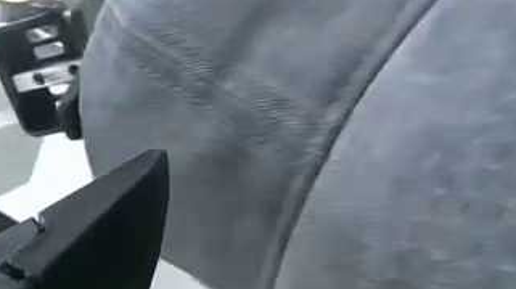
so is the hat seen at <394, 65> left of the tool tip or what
No.
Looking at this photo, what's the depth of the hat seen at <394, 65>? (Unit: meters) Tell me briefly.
It's 0.102 meters away.
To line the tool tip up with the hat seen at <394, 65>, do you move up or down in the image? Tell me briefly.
Up from the camera's view.
